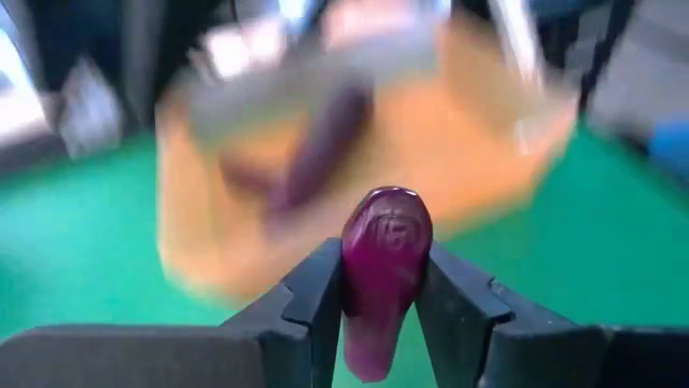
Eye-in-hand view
In this photo, of the surface at (121, 207) and the surface at (570, 226), the one closer to the camera is the surface at (570, 226).
